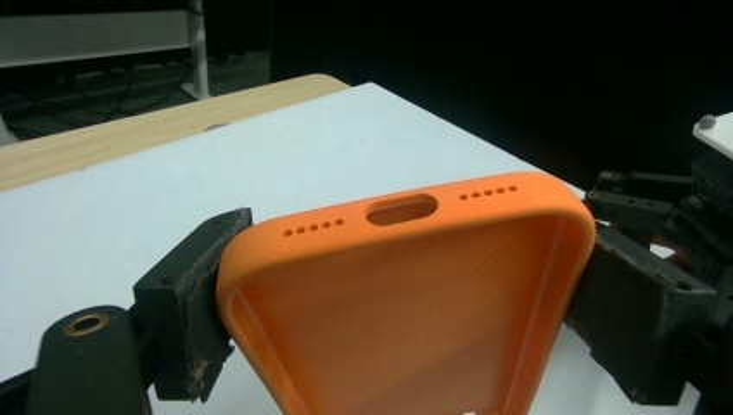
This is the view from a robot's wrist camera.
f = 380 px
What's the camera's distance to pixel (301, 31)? The distance between the lens and pixel (301, 31) is 1491 millimeters.
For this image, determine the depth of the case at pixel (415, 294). The case at pixel (415, 294) sits 84 millimeters from the camera.
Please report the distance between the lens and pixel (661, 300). The depth of pixel (661, 300) is 63 millimeters.
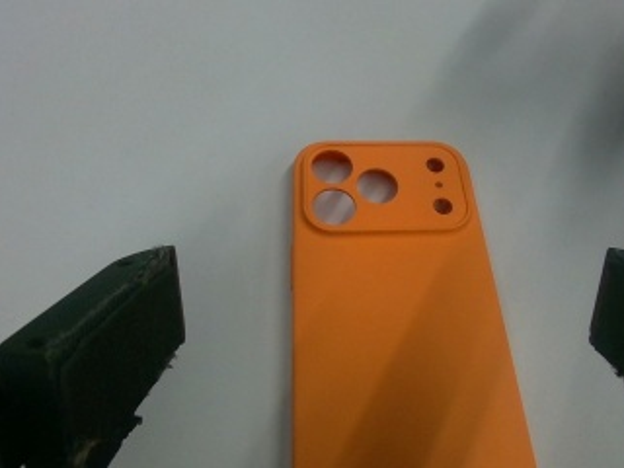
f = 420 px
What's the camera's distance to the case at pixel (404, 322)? The distance between the lens and the case at pixel (404, 322) is 145 millimeters.
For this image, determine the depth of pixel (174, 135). Pixel (174, 135) sits 199 millimeters from the camera.
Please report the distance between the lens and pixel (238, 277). The depth of pixel (238, 277) is 167 millimeters.
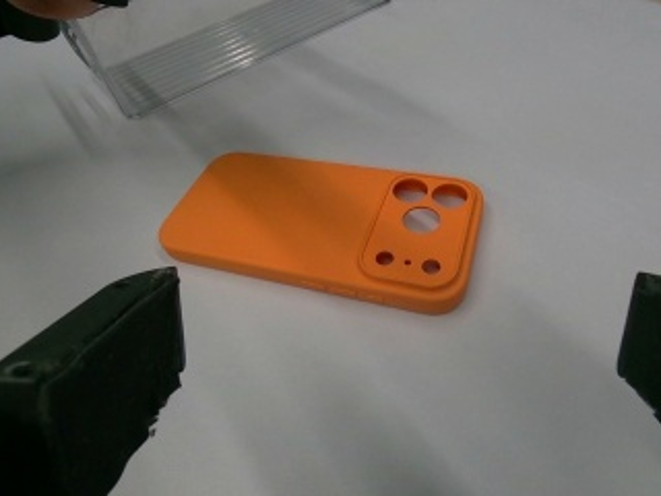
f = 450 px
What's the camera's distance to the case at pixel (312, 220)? The distance between the lens and the case at pixel (312, 220) is 217 millimeters.
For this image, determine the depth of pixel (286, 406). Pixel (286, 406) sits 172 millimeters from the camera.
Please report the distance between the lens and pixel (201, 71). The depth of pixel (201, 71) is 351 millimeters.
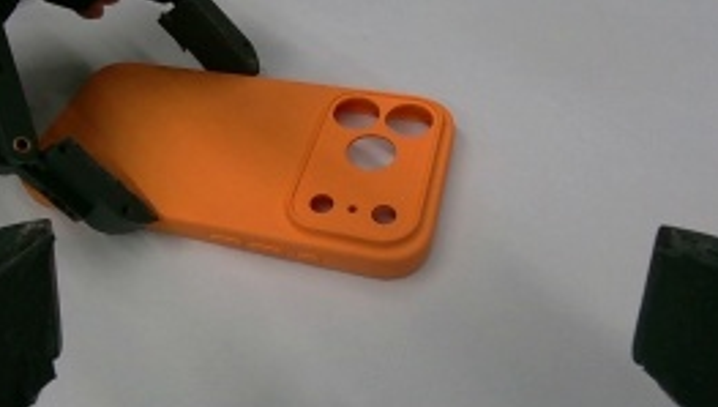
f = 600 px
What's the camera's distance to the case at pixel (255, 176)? The distance between the lens and the case at pixel (255, 176) is 202 millimeters.
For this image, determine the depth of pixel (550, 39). Pixel (550, 39) sits 262 millimeters from the camera.
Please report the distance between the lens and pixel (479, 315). The depth of pixel (479, 315) is 181 millimeters.
